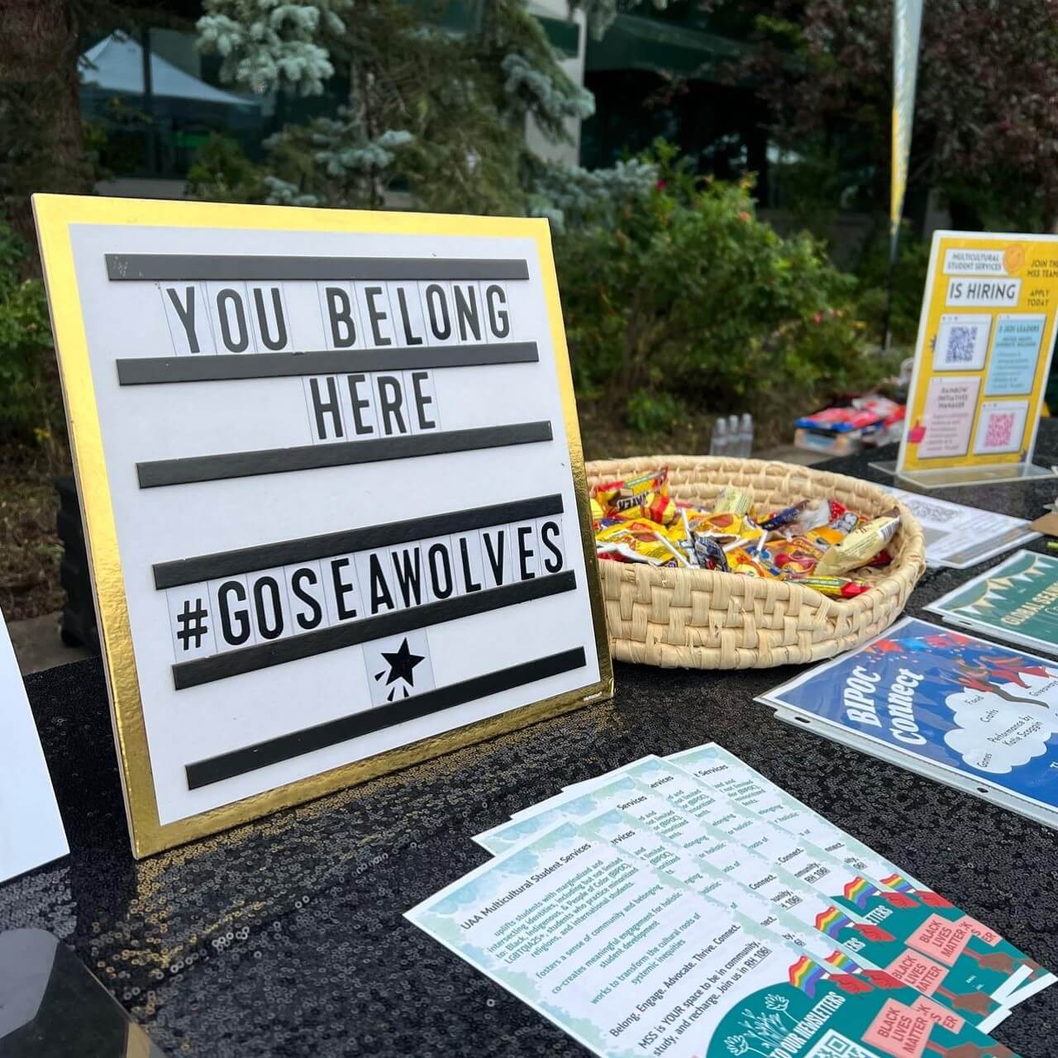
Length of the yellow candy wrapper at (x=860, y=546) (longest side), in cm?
8.7
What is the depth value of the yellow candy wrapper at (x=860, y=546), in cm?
128.9
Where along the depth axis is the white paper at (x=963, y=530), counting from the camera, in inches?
61.8
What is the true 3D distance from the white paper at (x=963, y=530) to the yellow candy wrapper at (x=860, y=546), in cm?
32.7
